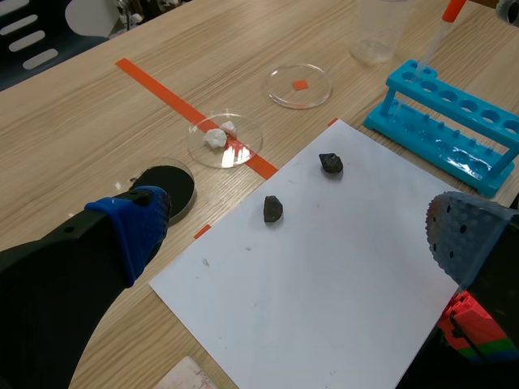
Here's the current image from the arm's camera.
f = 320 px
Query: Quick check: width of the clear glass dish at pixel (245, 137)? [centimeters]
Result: about 9.1 cm
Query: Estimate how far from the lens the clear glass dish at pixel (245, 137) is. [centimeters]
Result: about 39.2 cm
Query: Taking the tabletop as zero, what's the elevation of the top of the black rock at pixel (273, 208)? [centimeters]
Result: about 1.8 cm
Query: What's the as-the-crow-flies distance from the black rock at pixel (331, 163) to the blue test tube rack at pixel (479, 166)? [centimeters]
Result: about 16.2 cm
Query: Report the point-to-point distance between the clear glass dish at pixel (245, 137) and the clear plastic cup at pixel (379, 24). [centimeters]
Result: about 24.1 cm
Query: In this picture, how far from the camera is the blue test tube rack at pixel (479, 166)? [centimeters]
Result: about 34.5 cm
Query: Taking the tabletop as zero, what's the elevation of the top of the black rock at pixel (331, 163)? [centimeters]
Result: about 1.8 cm
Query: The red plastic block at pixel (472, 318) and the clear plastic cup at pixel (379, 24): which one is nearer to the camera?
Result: the red plastic block
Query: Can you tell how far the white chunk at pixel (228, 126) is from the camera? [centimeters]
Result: about 38.5 cm
